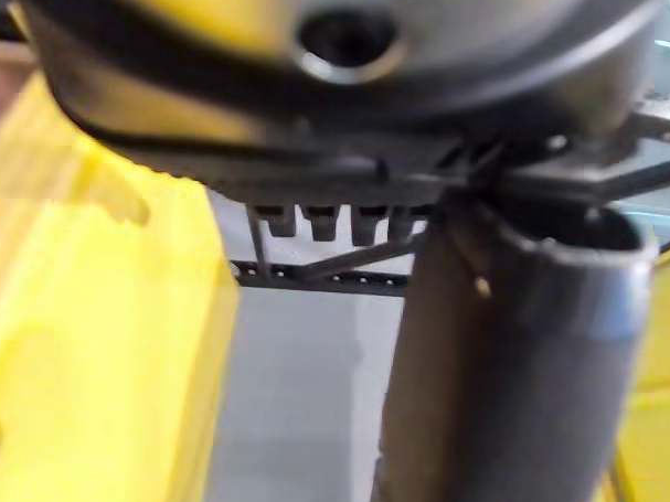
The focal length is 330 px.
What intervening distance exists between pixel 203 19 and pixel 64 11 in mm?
18

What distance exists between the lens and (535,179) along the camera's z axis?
0.160 ft

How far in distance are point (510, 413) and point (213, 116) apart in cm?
6.1

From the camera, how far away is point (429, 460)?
5.7cm

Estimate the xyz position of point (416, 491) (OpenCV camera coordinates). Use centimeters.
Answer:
(1.6, 4.7, 6.1)

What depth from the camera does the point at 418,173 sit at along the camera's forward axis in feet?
0.176

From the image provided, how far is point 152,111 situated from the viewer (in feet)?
0.164

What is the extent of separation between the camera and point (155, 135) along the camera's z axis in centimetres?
5.3

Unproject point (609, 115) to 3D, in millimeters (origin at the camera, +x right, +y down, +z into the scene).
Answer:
(38, -19, 44)

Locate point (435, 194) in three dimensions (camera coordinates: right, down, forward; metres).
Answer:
(0.018, -0.010, 0.059)

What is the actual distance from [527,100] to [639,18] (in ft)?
0.045

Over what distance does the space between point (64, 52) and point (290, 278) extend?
565mm

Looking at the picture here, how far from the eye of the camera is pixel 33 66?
0.167m

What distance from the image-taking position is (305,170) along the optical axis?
5.4 centimetres

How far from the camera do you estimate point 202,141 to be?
0.052 metres

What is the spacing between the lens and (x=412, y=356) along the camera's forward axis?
0.062 meters

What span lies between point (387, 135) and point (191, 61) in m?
0.028
